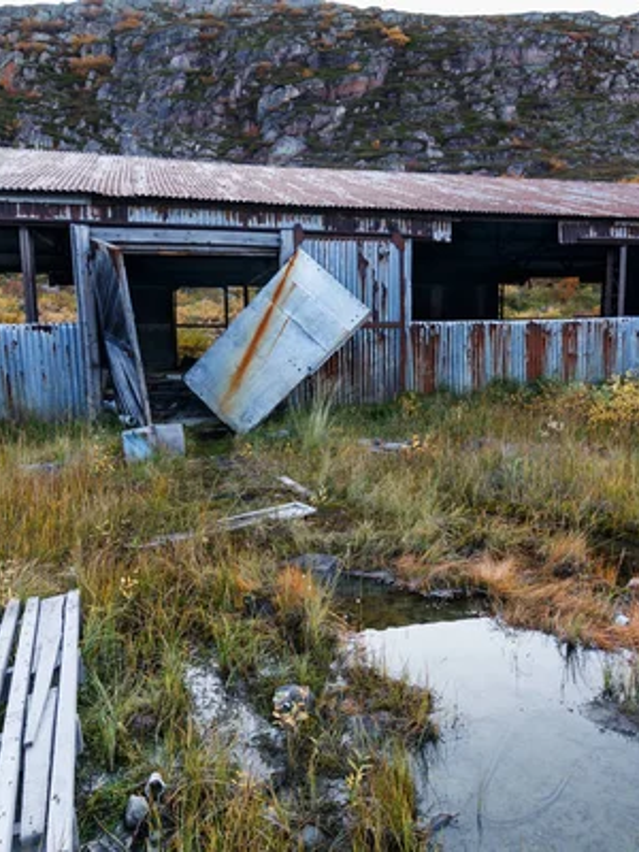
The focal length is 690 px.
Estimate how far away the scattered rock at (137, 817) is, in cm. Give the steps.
Endpoints: (142, 794), (130, 834)
Physical size ≈ 16.6 cm
Size in the image = √((142 − 130)² + (834 − 794)²) = 42 px
Depth = focal length × physical size / size in the image = 690 × 16.6 / 42 = 272.7 cm
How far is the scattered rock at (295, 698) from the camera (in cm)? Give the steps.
Endpoints: (272, 698), (313, 698)
Physical size ≈ 20.7 cm
Size in the image = 313 − 272 = 41 px
Depth = focal length × physical size / size in the image = 690 × 20.7 / 41 = 348.4 cm
